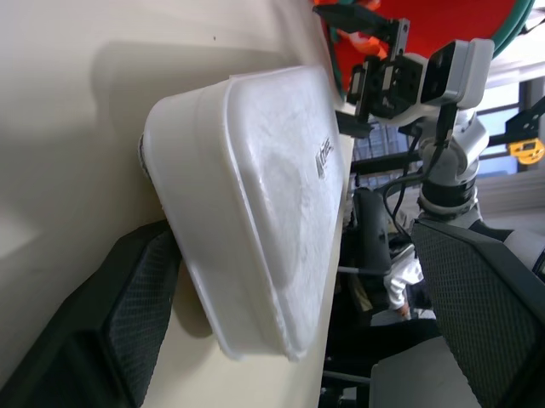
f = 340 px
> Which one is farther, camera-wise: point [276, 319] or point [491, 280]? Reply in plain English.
The more distant is point [276, 319].
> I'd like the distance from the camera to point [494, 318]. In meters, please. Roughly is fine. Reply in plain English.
Estimated at 0.06 meters.
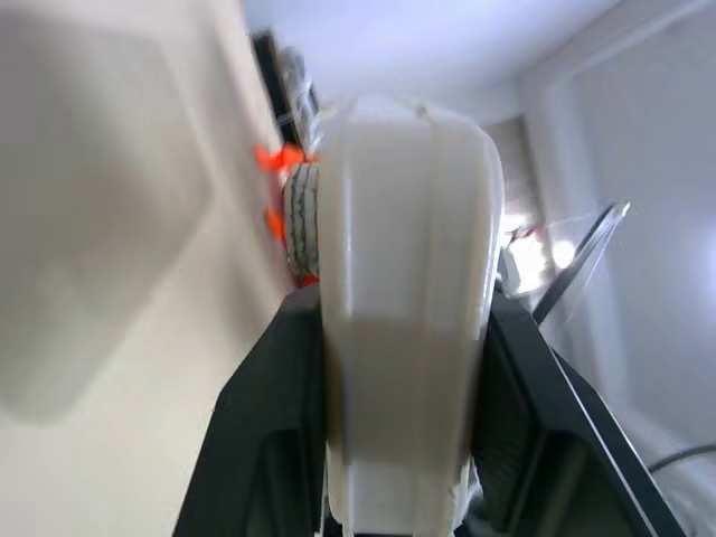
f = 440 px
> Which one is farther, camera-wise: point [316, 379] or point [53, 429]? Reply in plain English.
The more distant is point [53, 429].
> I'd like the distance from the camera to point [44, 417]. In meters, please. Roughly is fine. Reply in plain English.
Estimated at 0.10 meters.
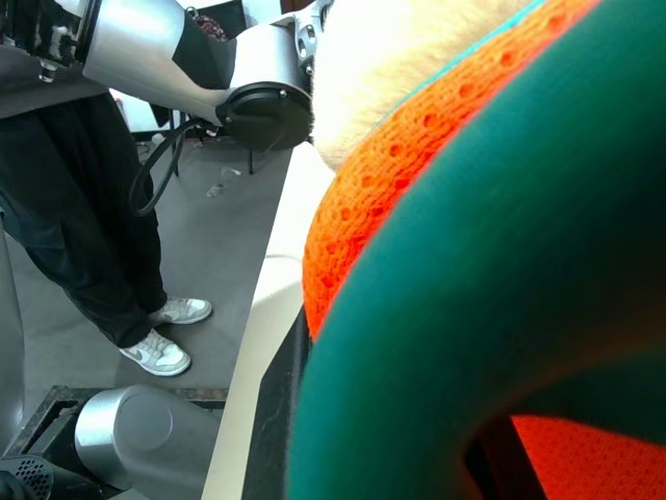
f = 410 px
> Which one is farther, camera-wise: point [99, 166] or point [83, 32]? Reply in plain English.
The more distant is point [99, 166].
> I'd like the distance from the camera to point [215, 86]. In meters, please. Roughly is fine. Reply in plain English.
Estimated at 0.27 meters.
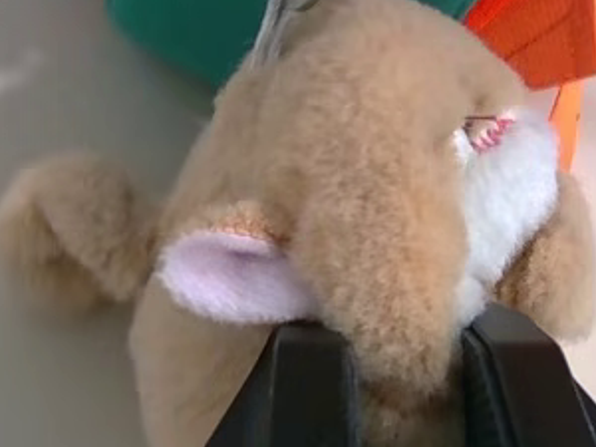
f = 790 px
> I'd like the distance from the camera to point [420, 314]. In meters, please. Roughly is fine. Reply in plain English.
Estimated at 0.08 meters.
